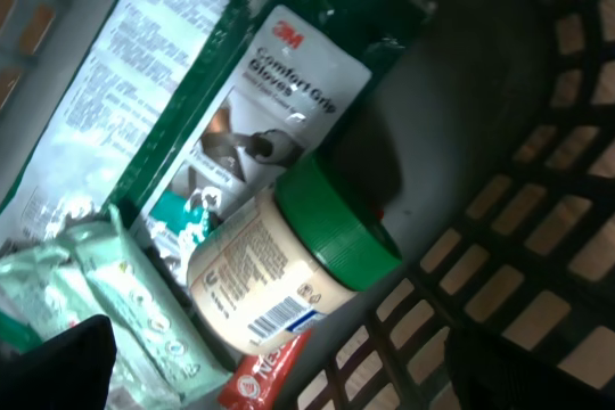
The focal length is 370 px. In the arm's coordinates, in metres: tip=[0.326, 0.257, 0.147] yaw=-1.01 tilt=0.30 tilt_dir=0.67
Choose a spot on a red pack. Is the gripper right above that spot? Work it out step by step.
Red pack: pixel (249, 392)
Spot straight below the gripper: (279, 267)
Error right in the picture ~ -0.019 m
Error up in the picture ~ -0.103 m
Picture right, in the arm's axes = (cos(yaw), sin(yaw)) = (cos(-1.01), sin(-1.01)) = (0.532, -0.847)
Picture up, in the arm's axes = (-sin(yaw), cos(yaw)) = (0.847, 0.532)
Move = error right * picture right + error up * picture up = -0.019 * (0.532, -0.847) + (-0.103) * (0.847, 0.532) = (-0.097, -0.039) m
Target = tip + move = (0.326, 0.257) + (-0.097, -0.039) = (0.229, 0.218) m
Length of the move = sqrt((-0.097)**2 + (-0.039)**2) = 0.105 m
Lined up (within 0.02 m)? 0.105 >= 0.02, so no
